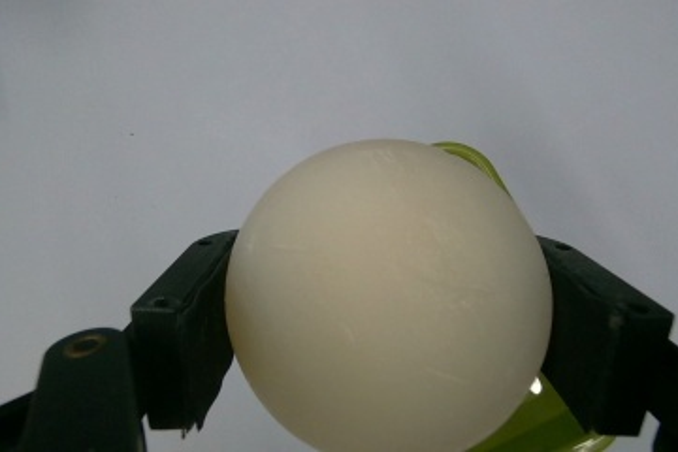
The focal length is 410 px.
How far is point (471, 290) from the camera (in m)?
0.071
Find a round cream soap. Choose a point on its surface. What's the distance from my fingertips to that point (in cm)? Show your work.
Where the fingertips would meet: at (368, 257), depth ≈ 11.2 cm
Round cream soap: at (388, 283), depth ≈ 7.1 cm
Ahead = object depth − fingertip depth = 7.1 − 11.2 = -4.1 cm
Right of the fingertips ≈ 0.0 cm
Down from the fingertips ≈ 0.2 cm
Straight-line distance = √(ahead² + right² + down²) = √((-4.1)² + 0.0² + 0.2²) = 4.1 cm
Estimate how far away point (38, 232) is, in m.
0.214
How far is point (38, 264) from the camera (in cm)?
20.8
